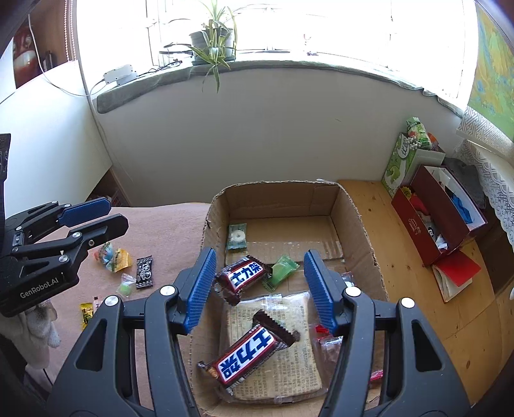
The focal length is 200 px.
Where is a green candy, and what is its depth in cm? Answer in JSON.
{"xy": [283, 268], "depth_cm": 22.5}
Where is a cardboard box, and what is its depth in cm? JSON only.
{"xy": [363, 237], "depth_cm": 19.4}
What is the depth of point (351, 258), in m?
0.215
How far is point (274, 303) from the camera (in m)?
0.162
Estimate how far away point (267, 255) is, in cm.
24.4
